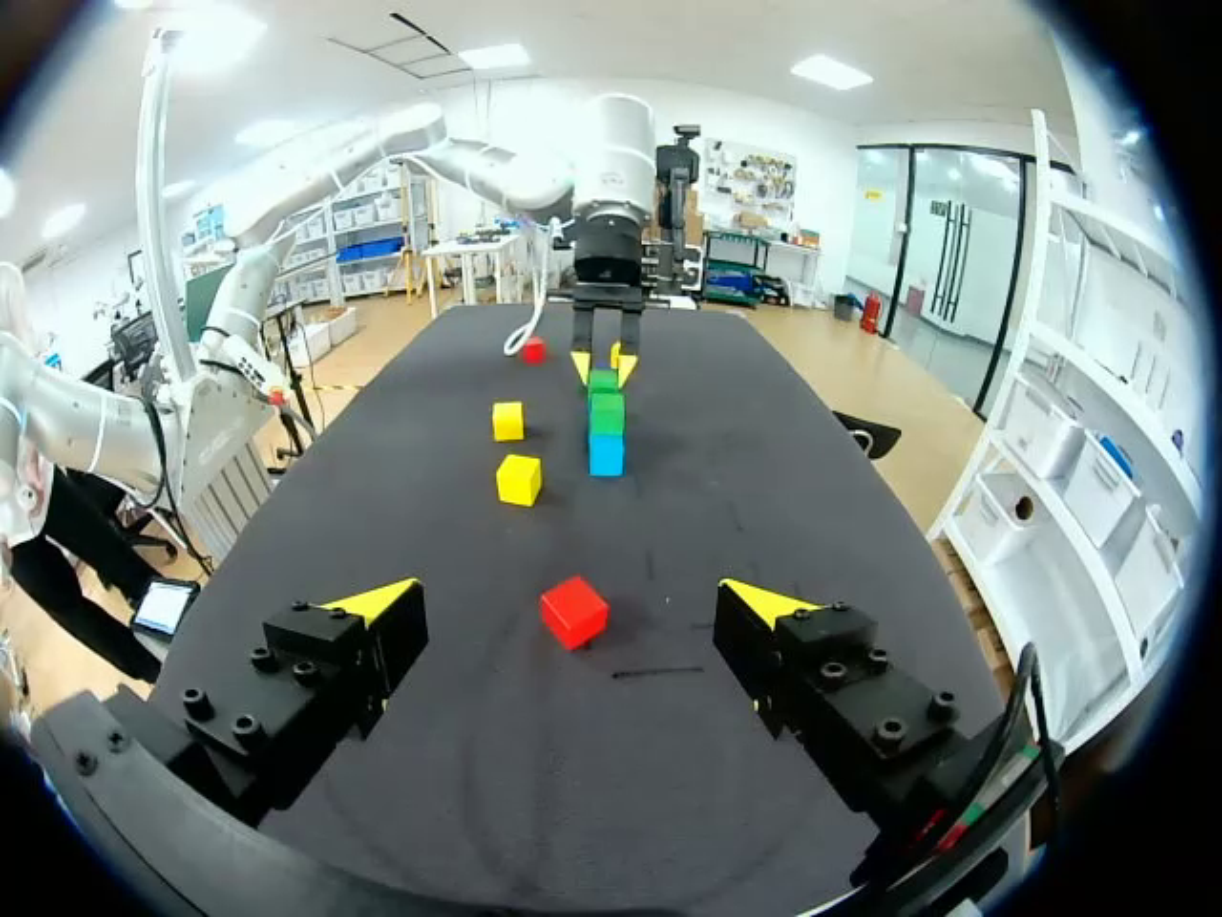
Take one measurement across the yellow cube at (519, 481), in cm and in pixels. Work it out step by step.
True span ≈ 4.3 cm
Endpoints: (519, 455), (519, 505)
Apparent span = 505 - 455 = 50 px
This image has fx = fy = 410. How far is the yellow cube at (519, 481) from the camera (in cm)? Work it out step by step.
Depth = focal length * true span / apparent span = 410 * 4.3 / 50 = 35.3 cm
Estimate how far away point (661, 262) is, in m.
2.61
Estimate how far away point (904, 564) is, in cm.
27.3
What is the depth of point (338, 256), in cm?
373.3
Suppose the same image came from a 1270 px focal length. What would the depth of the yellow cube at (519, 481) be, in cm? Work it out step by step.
Depth = focal length * true span / apparent span = 1270 * 4.3 / 50 = 109.2 cm
